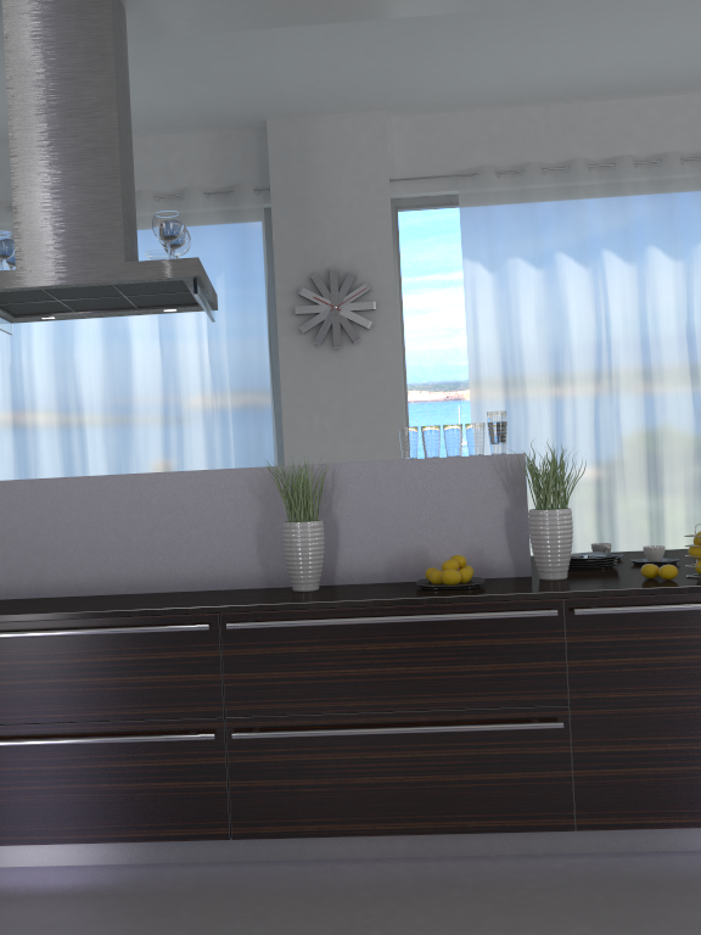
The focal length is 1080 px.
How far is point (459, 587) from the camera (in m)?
3.706
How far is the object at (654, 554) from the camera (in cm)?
410.7
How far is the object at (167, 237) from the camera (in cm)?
427.1
